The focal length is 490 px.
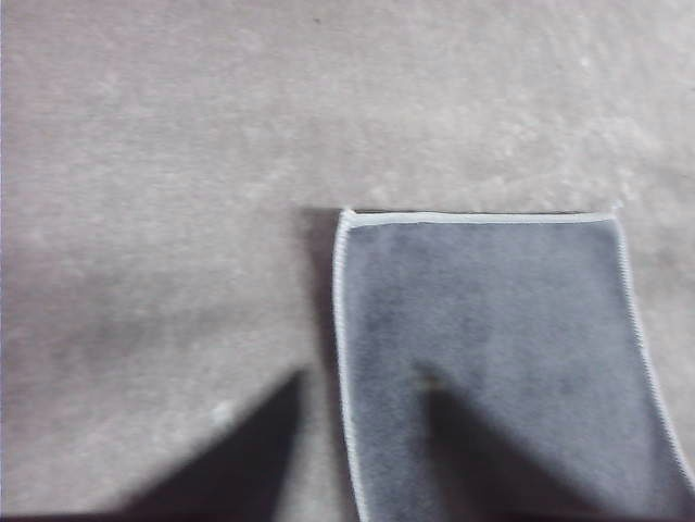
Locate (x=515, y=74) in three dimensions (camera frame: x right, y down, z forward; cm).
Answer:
(12.1, -14.6, 39.1)

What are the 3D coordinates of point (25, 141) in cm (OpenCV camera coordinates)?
(-13.9, -4.9, 20.5)

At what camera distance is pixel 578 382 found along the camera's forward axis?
318 millimetres

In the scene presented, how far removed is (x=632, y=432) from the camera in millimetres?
329

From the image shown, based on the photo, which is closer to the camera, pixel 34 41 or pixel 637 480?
pixel 34 41

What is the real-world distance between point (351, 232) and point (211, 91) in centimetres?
10.2

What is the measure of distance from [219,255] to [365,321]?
0.08 metres

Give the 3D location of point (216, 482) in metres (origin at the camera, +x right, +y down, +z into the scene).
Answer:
(-0.022, 0.033, 0.075)

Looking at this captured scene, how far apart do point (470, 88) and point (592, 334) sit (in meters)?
0.19

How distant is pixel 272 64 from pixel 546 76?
0.25 meters

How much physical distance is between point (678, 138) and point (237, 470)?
1.822 ft

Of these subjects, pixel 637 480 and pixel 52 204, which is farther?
pixel 637 480

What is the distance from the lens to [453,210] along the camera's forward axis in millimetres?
315

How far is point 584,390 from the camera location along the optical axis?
0.32 m

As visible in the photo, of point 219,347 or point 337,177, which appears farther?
point 337,177

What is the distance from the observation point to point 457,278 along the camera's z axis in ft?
0.97

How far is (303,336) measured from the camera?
23.9 centimetres

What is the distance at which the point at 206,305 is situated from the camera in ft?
0.73

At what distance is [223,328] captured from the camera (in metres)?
0.22

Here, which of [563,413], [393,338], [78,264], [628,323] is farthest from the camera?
[628,323]

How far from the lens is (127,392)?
19.7 centimetres

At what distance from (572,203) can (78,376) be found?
1.112 feet

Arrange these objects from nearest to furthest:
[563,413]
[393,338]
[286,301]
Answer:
[286,301]
[393,338]
[563,413]
